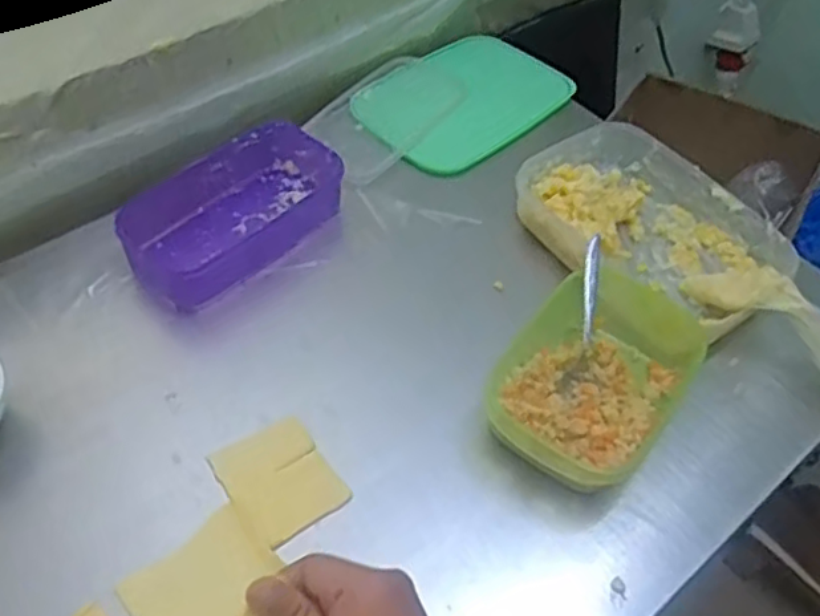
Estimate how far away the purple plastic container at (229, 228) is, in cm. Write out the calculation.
Edges: (133, 273), (333, 150)
True span ≈ 22.7 cm
Apparent span = √((333 − 133)² + (273 − 150)²) = 235 px
Focal length ≈ 760 px
Distance = focal length × true span ÷ apparent span = 760 × 22.7 ÷ 235 = 73.4 cm
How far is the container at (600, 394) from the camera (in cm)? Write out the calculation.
Edges: (649, 285), (534, 466)
True span ≈ 17.8 cm
Apparent span = √((649 − 534)² + (466 − 285)²) = 214 px
Distance = focal length × true span ÷ apparent span = 760 × 17.8 ÷ 214 = 63.2 cm
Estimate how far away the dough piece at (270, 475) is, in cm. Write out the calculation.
Edges: (253, 434), (312, 525)
True span ≈ 8.4 cm
Apparent span = √((312 − 253)² + (525 − 434)²) = 108 px
Distance = focal length × true span ÷ apparent span = 760 × 8.4 ÷ 108 = 59.1 cm
